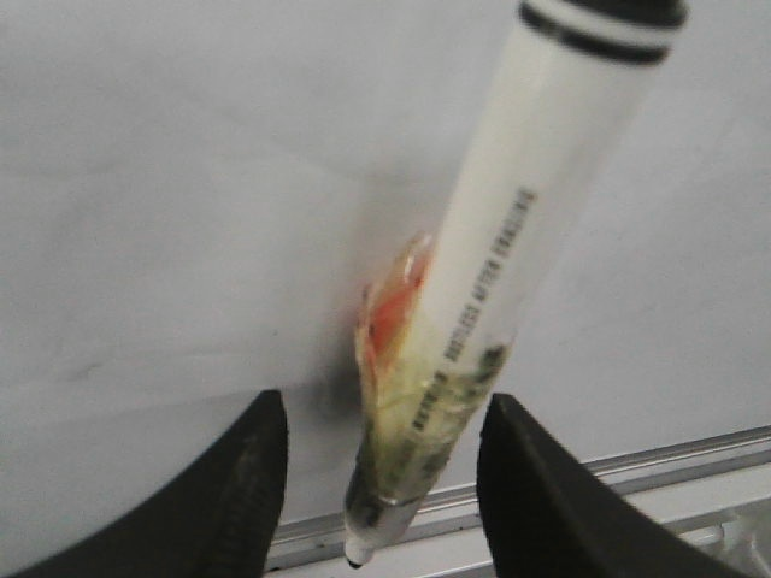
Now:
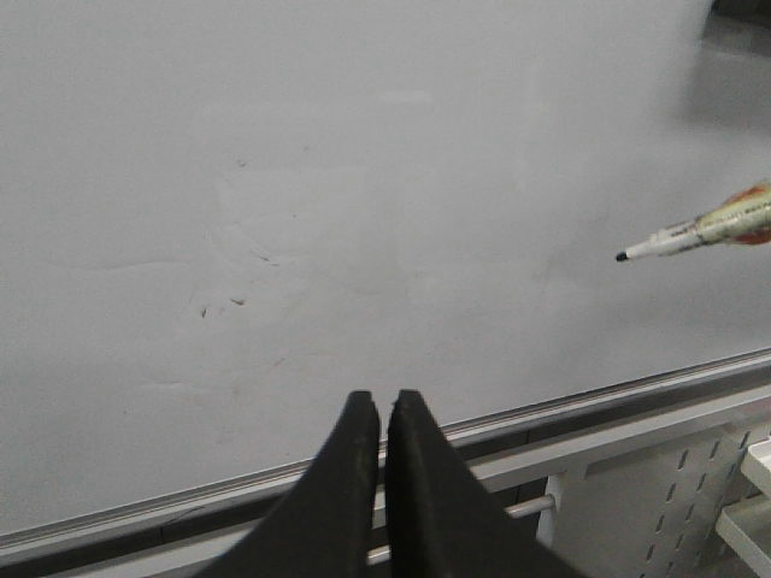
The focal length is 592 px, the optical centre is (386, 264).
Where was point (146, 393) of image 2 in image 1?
out of view
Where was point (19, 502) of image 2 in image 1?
out of view
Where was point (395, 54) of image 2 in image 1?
out of view
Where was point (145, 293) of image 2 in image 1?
out of view
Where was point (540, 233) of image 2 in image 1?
out of view
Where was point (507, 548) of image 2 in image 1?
on the gripper
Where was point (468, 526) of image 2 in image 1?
on the gripper
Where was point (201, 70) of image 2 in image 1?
out of view
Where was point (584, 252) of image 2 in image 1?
out of view
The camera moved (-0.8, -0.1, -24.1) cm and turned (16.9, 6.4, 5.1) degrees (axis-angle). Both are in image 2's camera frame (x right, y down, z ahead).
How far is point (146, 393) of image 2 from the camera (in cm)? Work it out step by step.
In image 1: out of view, so can't triangulate
Depth ≈ 30.9 cm
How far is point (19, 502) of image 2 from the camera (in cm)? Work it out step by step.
In image 1: out of view, so can't triangulate
Depth ≈ 31.0 cm
